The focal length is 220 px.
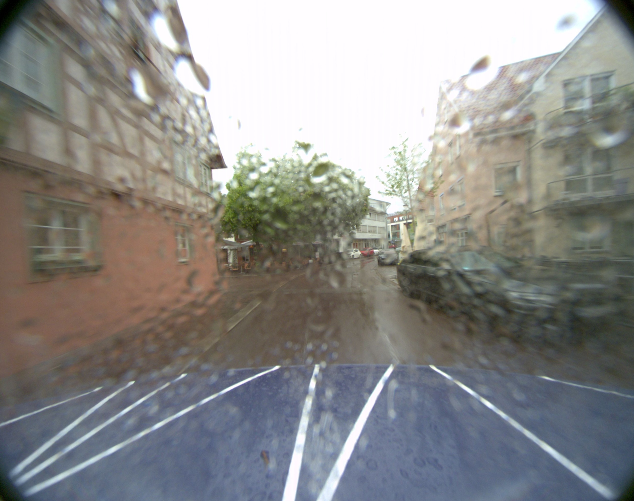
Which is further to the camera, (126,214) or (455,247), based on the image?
(455,247)

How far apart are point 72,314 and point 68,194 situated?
2061 millimetres

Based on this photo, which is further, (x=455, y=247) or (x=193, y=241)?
(x=455, y=247)

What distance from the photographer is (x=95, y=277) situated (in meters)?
4.15

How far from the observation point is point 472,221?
1108 centimetres

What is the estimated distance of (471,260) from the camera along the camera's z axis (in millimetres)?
5017

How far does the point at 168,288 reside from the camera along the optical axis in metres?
6.29

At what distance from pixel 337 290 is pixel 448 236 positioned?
1000 cm

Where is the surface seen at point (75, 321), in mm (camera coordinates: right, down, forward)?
(-4181, 1182, 3840)

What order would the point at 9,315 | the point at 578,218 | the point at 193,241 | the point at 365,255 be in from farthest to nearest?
the point at 365,255, the point at 578,218, the point at 193,241, the point at 9,315

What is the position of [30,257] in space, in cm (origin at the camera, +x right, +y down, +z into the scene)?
(-439, 7, 339)

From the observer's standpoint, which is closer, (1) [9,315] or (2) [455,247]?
(1) [9,315]

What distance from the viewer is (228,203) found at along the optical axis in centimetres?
1595

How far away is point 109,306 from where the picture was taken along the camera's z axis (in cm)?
445

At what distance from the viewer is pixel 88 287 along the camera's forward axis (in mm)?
4073

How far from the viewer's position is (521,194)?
391 inches

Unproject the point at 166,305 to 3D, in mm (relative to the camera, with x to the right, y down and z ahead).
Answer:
(-4193, 1435, 6142)

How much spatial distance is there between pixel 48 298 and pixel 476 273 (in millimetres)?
8605

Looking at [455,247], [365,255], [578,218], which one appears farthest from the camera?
[365,255]

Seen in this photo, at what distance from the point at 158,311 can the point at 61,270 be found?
2.56m

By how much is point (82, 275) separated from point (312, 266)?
630 inches

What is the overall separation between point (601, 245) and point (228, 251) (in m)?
25.8

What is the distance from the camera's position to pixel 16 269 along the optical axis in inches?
122
